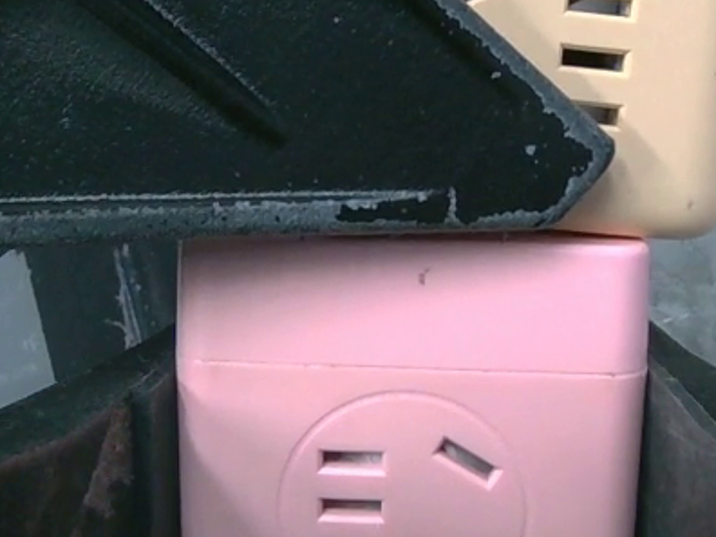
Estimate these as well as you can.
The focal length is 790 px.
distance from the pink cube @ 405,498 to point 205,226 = 1.6 inches.
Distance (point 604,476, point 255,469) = 1.7 inches.
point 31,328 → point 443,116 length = 15.1 inches.
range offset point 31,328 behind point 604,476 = 12.9 inches.
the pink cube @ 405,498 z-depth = 3.8 inches.
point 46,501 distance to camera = 3.0 inches.
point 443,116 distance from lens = 3.2 inches.
